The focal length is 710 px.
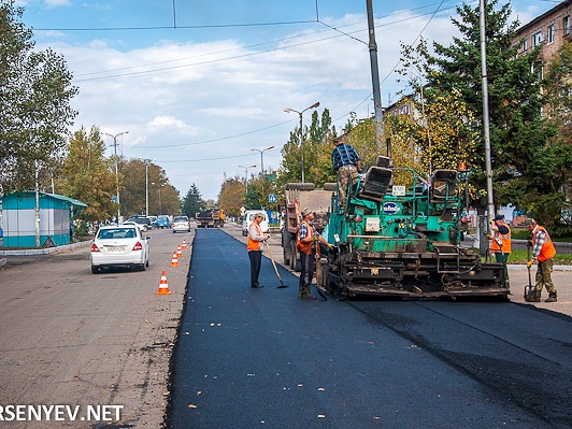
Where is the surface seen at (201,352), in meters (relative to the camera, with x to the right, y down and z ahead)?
(-1.10, 1.79, 9.22)

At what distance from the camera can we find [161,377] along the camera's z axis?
25.8ft

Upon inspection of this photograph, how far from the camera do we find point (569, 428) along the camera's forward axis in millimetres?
5786

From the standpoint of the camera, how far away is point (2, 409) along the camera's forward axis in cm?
667

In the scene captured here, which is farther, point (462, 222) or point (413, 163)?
point (413, 163)

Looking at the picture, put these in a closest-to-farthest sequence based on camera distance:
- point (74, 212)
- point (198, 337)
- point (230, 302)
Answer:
point (198, 337), point (230, 302), point (74, 212)

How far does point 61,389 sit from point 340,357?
3301 mm

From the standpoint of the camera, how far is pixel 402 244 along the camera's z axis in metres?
14.8

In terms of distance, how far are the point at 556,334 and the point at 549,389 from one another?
140 inches

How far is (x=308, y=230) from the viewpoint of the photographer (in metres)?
15.3

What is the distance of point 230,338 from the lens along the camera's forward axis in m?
10.2

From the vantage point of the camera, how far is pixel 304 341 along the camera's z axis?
9.90 meters

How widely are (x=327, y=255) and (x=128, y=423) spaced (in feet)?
38.4

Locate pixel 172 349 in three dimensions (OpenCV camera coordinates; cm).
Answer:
(-151, 181, 946)

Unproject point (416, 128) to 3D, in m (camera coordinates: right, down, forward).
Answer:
(4.46, -2.94, 24.12)

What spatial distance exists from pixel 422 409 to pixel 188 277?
48.2ft

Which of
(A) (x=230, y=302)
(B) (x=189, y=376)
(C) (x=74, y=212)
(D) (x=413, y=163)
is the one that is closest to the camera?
(B) (x=189, y=376)

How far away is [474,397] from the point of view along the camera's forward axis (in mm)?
6810

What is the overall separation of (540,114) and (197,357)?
21575 mm

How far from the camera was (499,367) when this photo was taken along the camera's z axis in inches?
321

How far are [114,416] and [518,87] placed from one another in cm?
2379

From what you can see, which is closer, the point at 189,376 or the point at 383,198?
the point at 189,376
